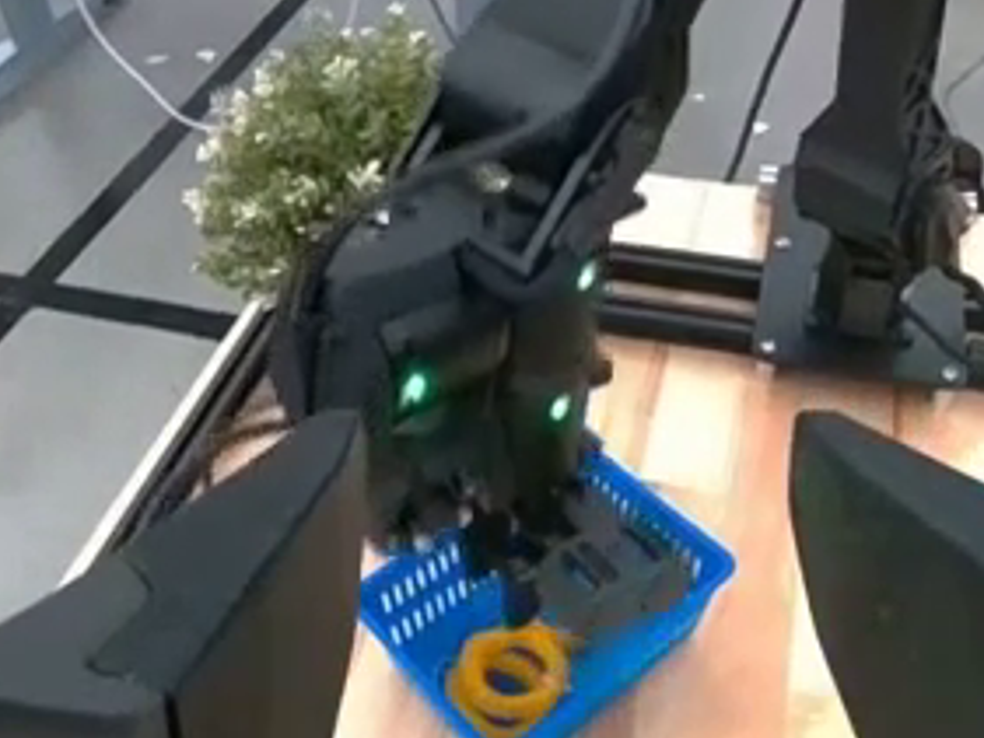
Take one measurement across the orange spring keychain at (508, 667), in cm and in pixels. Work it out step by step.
True size ≈ 5.1 cm
Endpoints: (475, 633), (549, 708)
Size in the image = sqrt((549 - 475)^2 + (708 - 633)^2) = 105 px
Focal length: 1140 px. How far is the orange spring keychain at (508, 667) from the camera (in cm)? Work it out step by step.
Distance = focal length * true size / size in the image = 1140 * 5.1 / 105 = 55.4 cm
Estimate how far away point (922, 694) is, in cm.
8.1
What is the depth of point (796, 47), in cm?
277.2
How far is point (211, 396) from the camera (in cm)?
71.0
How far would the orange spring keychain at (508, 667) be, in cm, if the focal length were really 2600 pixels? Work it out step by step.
Distance = focal length * true size / size in the image = 2600 * 5.1 / 105 = 126.3 cm
